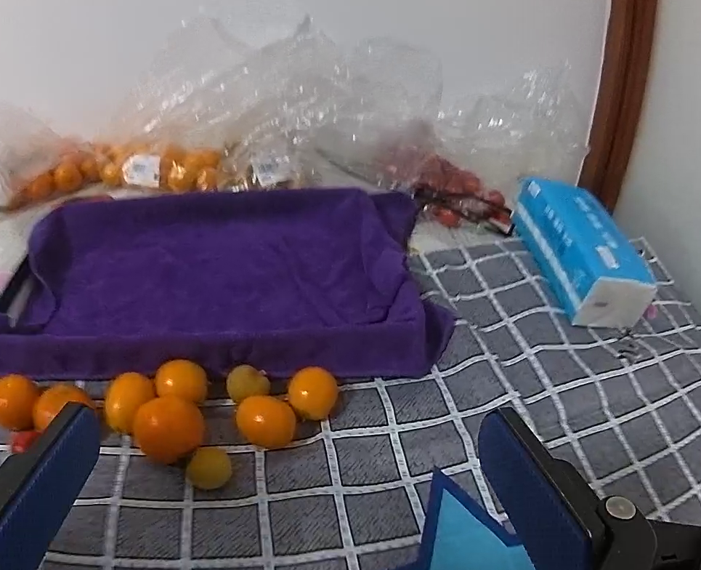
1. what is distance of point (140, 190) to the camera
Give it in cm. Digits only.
50
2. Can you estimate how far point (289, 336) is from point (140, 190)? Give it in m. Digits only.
0.34
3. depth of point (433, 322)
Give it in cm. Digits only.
34
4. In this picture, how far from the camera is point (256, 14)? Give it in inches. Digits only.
19
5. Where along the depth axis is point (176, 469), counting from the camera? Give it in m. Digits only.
0.23
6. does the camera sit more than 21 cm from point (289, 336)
Yep
